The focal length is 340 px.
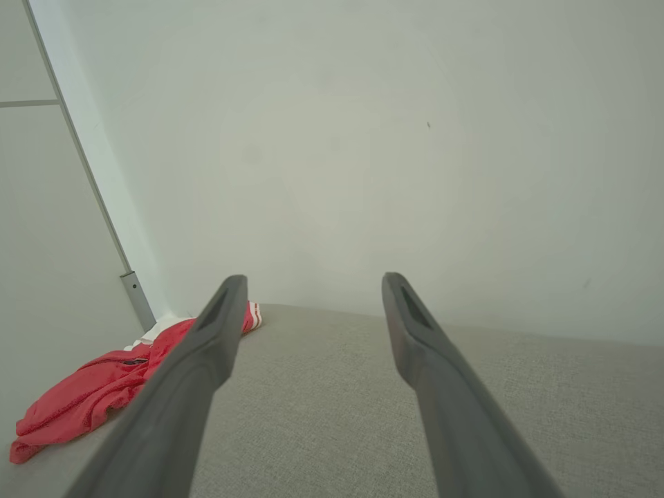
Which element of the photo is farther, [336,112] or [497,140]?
[336,112]

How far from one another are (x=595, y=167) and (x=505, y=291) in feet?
0.643

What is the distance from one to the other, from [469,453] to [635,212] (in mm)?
484

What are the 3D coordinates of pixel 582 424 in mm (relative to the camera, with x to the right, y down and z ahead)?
(179, 124, 228)

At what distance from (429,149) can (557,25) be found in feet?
0.642

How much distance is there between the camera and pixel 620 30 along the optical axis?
36.8 centimetres

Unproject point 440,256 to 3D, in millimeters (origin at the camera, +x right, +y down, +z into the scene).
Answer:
(176, 11, 549)

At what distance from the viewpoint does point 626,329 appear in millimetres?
432

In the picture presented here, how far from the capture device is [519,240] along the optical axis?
1.572 ft

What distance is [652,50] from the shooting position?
357mm

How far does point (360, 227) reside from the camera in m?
0.619

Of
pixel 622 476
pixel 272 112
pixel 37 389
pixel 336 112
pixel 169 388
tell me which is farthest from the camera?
pixel 37 389

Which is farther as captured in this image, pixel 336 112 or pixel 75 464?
pixel 336 112

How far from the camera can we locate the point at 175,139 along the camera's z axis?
2.782ft

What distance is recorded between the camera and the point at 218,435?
0.297 meters

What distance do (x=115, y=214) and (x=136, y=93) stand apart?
1.198 feet

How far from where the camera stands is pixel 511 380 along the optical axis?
286 millimetres

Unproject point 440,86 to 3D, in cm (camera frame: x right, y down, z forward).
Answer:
(15.1, -22.6, 48.7)

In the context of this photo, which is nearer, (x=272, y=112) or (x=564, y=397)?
(x=564, y=397)

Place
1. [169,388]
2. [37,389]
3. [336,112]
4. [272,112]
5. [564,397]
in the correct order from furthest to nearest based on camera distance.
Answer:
[37,389]
[272,112]
[336,112]
[564,397]
[169,388]

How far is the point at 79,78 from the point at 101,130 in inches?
5.69

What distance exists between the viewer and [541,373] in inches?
11.36

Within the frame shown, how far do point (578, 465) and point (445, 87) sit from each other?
458mm
